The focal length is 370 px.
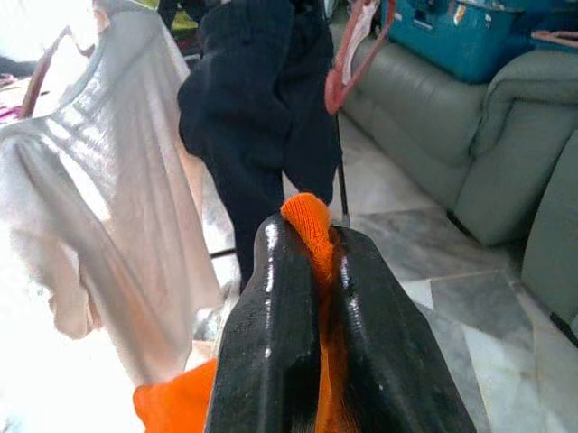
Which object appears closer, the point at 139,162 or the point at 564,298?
the point at 139,162

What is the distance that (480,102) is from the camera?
919mm

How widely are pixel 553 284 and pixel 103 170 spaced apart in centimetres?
97.3

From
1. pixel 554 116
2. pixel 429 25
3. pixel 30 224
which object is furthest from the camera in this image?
pixel 429 25

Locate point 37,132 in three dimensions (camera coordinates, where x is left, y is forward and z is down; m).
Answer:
(0.219, 0.316, -0.073)

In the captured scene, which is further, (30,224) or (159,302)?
(159,302)

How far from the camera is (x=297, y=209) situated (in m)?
0.084

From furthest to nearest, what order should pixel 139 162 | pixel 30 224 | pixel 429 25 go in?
pixel 429 25 > pixel 139 162 > pixel 30 224

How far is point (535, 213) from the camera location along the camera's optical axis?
89.5cm

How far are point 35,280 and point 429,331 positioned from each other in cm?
36.1

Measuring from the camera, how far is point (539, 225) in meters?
0.868

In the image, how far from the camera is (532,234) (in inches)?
35.27

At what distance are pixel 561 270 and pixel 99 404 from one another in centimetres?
108.9

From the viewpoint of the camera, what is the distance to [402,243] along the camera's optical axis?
3.804 ft

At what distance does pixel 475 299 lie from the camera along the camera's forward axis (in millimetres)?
984

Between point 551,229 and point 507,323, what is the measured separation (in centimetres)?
26.3

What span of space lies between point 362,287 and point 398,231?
118.4 centimetres

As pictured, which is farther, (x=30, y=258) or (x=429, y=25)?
(x=429, y=25)

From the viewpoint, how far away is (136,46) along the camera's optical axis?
41.4 centimetres

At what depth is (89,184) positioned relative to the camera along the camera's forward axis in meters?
0.367

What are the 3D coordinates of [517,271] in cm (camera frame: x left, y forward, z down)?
(-65.2, 105.1, 16.0)

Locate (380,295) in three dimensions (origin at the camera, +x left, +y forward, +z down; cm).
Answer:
(-1.6, 6.6, 1.4)
